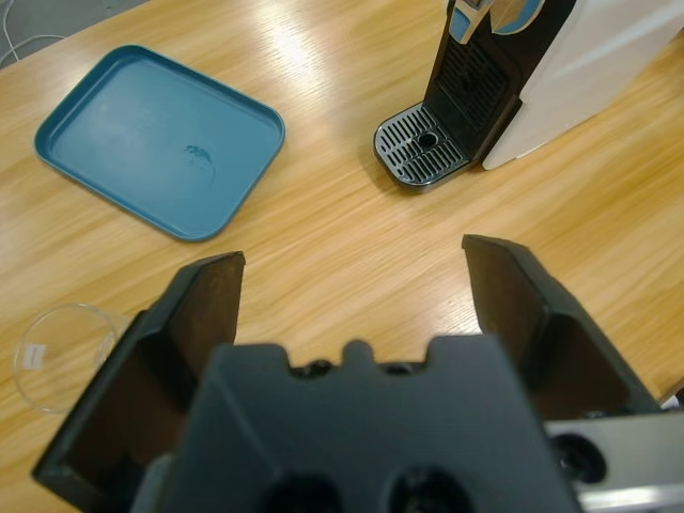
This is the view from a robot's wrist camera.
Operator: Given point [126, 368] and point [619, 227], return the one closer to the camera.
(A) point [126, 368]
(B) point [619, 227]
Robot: A
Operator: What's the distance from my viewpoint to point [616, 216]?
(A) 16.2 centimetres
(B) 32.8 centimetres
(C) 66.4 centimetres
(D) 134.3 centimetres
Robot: B
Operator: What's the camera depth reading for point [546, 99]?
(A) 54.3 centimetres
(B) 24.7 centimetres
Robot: B
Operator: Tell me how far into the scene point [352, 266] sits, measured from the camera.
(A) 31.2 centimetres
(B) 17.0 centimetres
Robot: A
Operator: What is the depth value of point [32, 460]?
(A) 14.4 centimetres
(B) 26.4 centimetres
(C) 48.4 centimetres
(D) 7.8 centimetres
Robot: B
